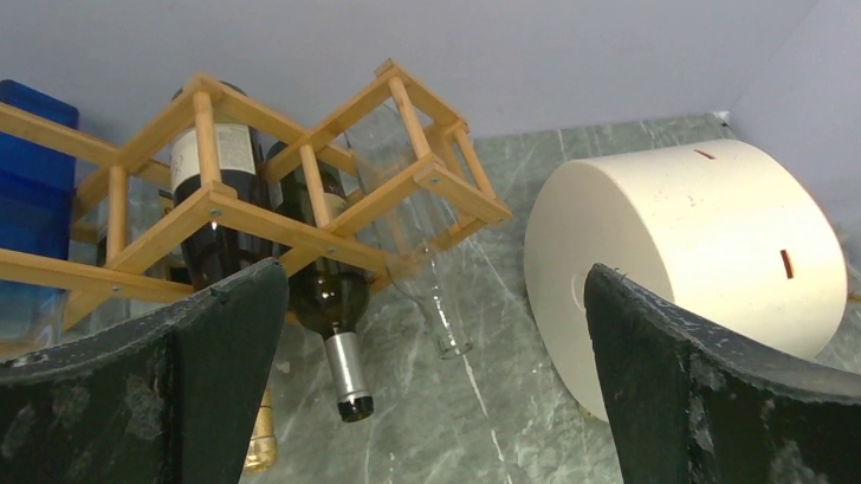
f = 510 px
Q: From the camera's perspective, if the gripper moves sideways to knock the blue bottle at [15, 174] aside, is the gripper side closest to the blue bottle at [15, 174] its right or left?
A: left
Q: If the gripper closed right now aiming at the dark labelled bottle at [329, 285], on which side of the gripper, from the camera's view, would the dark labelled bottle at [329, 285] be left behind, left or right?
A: left
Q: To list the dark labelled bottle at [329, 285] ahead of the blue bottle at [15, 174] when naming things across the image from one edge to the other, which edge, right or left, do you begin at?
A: right
